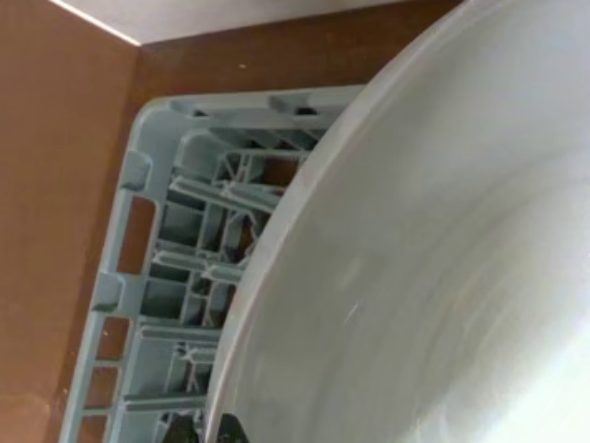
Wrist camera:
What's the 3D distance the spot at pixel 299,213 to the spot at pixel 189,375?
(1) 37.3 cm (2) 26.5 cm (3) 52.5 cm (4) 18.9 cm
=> 1
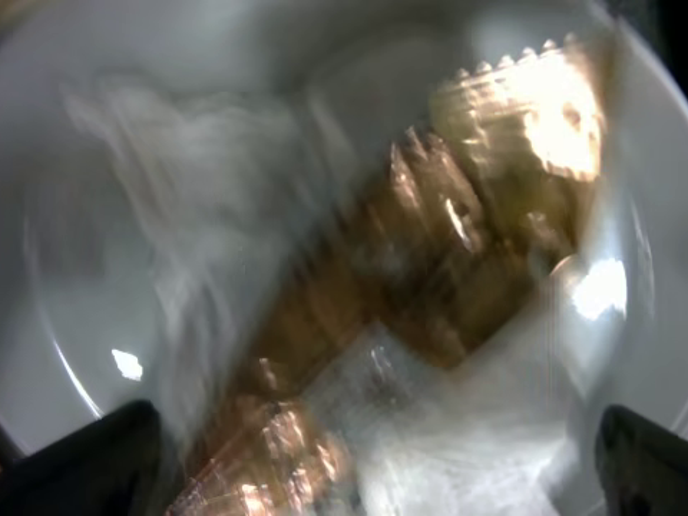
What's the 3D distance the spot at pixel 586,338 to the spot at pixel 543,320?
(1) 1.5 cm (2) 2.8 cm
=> 1
